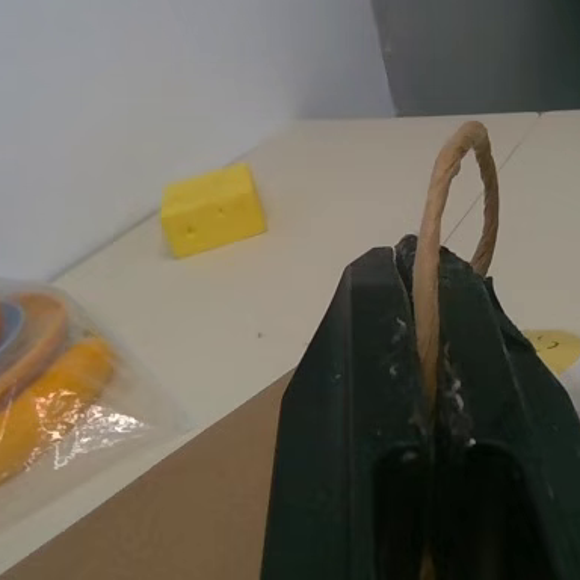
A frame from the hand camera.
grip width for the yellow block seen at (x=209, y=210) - 10 centimeters.
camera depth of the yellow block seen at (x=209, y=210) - 59 centimeters.
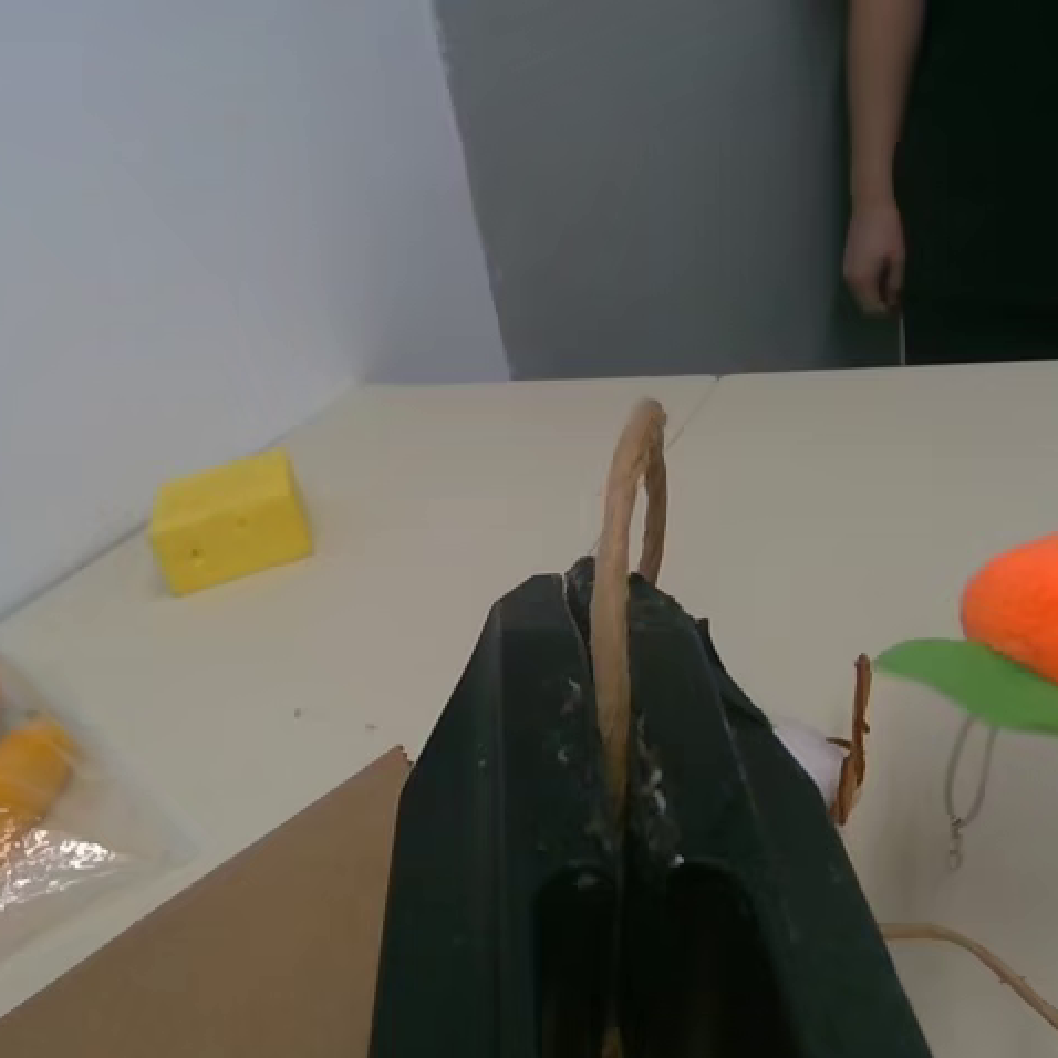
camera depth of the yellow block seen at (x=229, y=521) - 57 centimeters.
